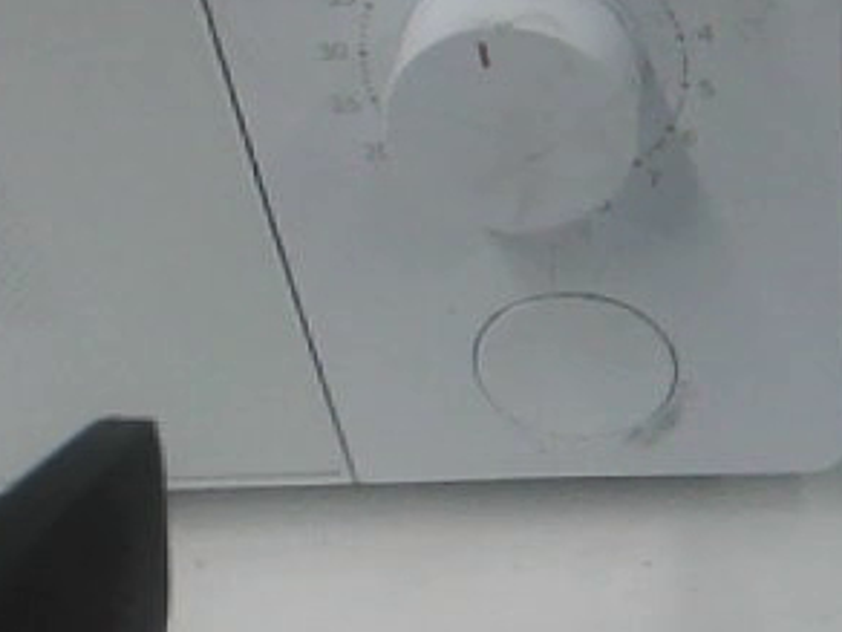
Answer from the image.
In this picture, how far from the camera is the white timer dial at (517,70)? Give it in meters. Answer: 0.195 meters
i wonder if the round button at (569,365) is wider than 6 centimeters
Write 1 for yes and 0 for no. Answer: 0
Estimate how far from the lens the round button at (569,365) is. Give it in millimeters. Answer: 250 millimeters
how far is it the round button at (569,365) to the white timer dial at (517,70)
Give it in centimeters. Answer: 7.3 centimeters
